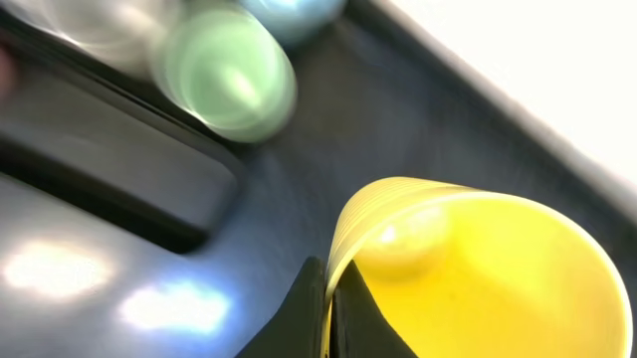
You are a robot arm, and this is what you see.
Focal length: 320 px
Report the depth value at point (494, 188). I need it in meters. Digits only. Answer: 0.334
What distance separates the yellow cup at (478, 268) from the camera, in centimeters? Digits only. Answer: 12.9
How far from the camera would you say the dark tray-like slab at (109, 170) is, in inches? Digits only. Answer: 9.4
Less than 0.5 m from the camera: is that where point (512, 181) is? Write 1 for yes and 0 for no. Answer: 1
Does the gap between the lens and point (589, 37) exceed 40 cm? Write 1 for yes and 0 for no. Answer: 0
